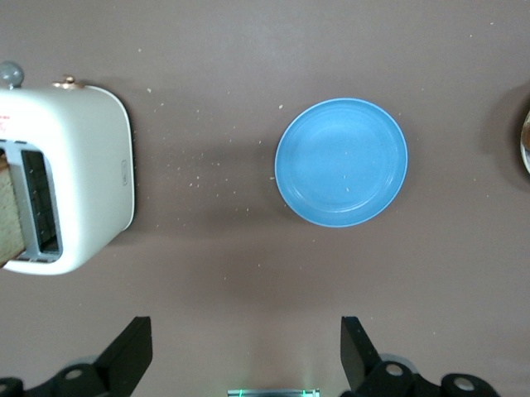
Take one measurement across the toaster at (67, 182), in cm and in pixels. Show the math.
Actual span ~ 25.4 cm
Edges: (64, 79), (70, 270)
Apparent span = sqrt((70 - 64)**2 + (270 - 79)**2) = 191 px
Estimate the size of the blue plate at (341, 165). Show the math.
Actual span ~ 19.9 cm
Edges: (275, 162), (407, 162)
Apparent span = 407 - 275 = 132 px
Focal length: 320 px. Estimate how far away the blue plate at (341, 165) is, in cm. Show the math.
Depth = focal length * actual span / apparent span = 320 * 19.9 / 132 = 48.2 cm
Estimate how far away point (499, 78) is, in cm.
45.8
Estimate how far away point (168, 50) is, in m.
0.454
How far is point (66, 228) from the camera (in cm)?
37.4
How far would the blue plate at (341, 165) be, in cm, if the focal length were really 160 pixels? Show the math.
Depth = focal length * actual span / apparent span = 160 * 19.9 / 132 = 24.1 cm
